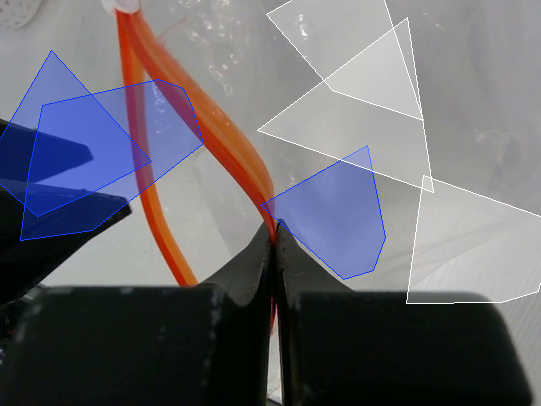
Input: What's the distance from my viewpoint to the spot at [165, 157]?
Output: approximately 35.0 centimetres
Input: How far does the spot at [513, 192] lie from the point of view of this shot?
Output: approximately 27.0 centimetres
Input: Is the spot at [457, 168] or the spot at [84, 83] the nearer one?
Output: the spot at [457, 168]
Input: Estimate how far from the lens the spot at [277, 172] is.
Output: approximately 32.0 centimetres
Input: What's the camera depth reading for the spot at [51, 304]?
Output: approximately 3.4 centimetres
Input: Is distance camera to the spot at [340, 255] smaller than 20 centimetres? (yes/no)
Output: no
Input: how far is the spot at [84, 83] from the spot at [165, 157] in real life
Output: approximately 12.9 centimetres
